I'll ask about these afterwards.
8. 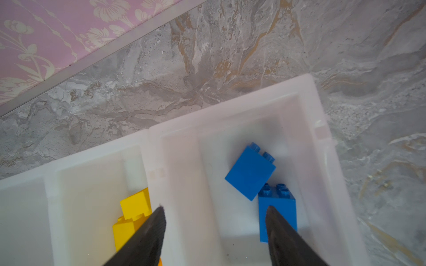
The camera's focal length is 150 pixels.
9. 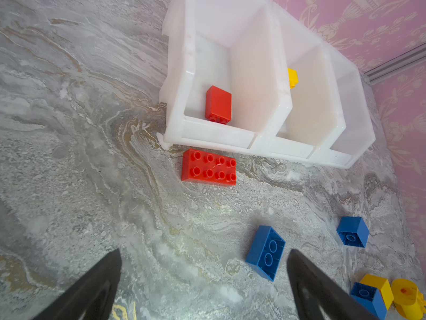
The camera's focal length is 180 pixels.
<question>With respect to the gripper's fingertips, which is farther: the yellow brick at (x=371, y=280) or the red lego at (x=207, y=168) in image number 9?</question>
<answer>The yellow brick</answer>
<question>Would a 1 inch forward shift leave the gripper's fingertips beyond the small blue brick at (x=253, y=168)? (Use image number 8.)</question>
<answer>No</answer>
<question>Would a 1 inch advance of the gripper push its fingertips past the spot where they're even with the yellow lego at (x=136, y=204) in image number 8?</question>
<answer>No</answer>
